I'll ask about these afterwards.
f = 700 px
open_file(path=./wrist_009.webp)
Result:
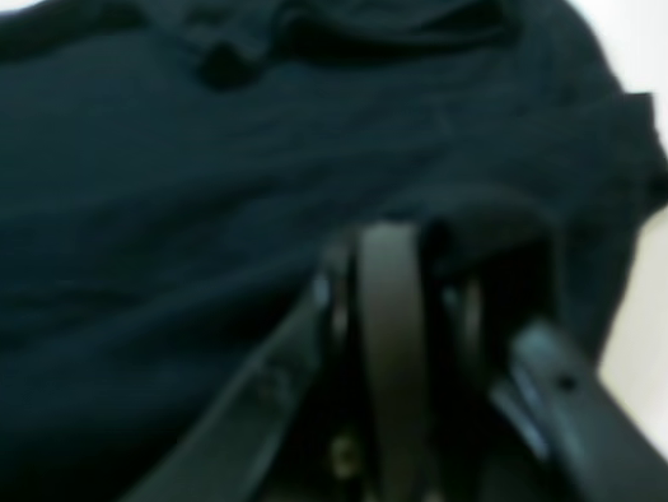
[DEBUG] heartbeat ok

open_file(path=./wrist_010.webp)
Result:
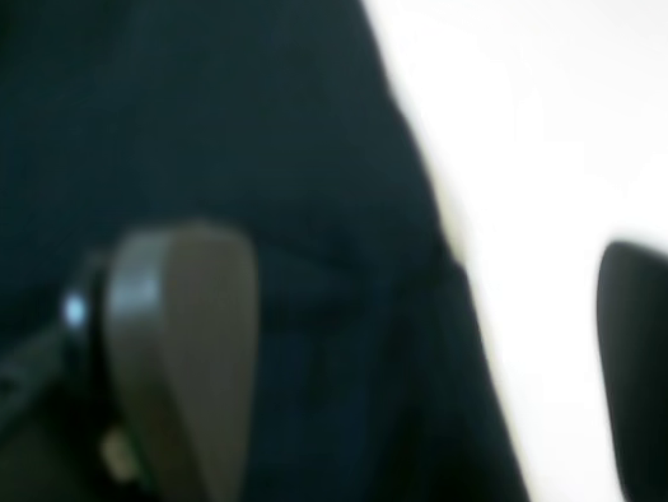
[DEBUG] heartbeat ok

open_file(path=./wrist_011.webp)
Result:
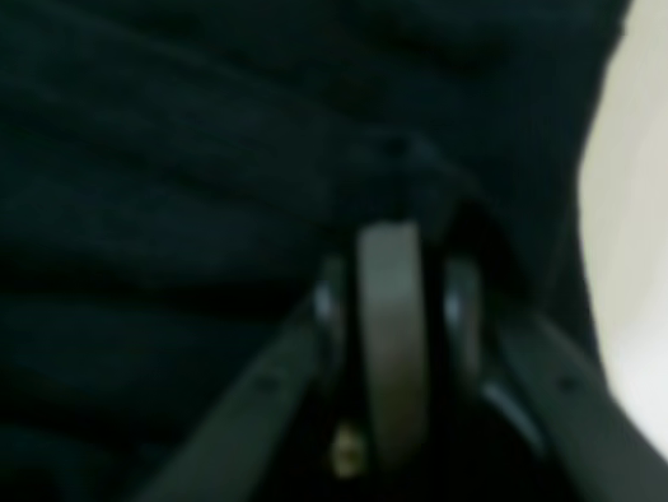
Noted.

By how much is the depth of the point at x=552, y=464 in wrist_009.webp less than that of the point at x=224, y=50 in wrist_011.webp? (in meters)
0.083 m.

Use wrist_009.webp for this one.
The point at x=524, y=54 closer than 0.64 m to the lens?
Yes.

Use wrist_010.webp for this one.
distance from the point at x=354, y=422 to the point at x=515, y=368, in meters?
0.040 m.

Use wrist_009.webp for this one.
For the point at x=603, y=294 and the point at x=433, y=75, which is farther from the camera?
The point at x=433, y=75.

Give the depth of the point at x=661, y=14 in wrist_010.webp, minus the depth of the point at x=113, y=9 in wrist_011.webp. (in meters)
0.028 m.

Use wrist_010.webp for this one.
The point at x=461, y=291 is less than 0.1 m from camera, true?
No.

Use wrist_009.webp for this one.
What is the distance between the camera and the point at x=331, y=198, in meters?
0.257 m.

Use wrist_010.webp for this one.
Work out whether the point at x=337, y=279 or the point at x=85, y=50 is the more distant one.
The point at x=85, y=50.

